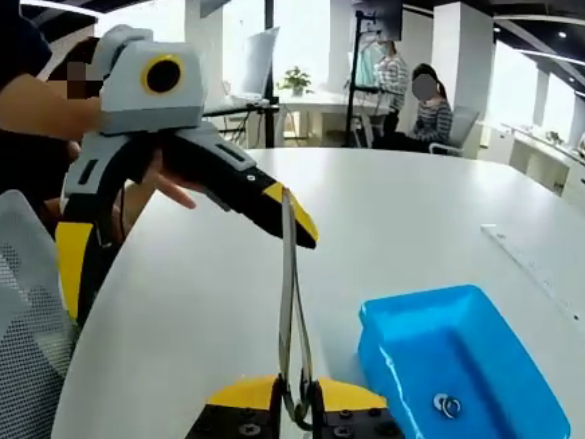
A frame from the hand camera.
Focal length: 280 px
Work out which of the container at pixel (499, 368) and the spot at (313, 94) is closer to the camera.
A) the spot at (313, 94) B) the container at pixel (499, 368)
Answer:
B
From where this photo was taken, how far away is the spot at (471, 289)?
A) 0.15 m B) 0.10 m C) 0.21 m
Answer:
C
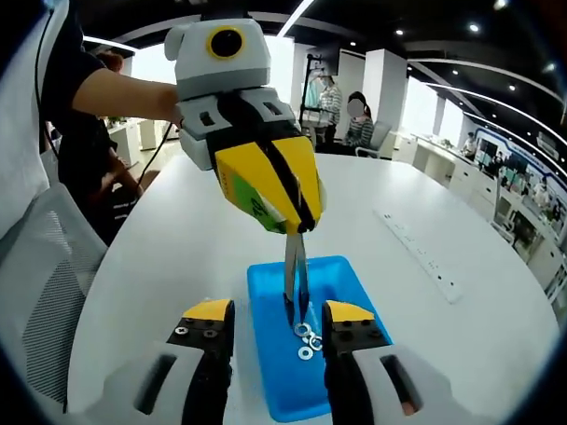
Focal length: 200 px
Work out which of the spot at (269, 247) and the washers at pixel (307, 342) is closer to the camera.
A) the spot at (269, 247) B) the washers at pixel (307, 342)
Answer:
B
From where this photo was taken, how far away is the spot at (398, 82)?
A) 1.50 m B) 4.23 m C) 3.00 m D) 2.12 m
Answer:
C
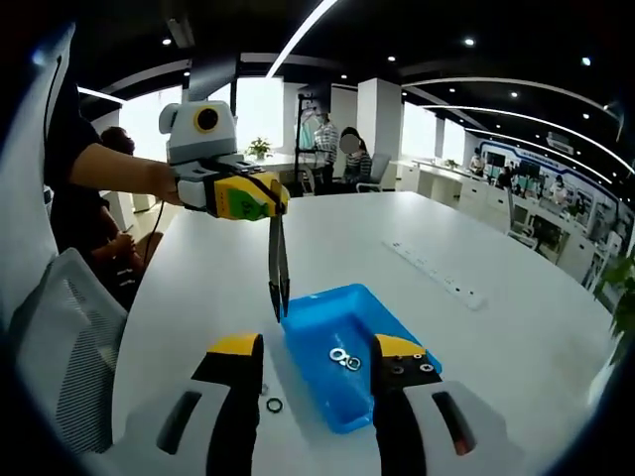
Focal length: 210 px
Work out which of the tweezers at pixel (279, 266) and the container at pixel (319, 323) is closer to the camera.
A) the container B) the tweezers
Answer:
B
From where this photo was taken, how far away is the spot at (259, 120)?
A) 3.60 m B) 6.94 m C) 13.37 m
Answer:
A
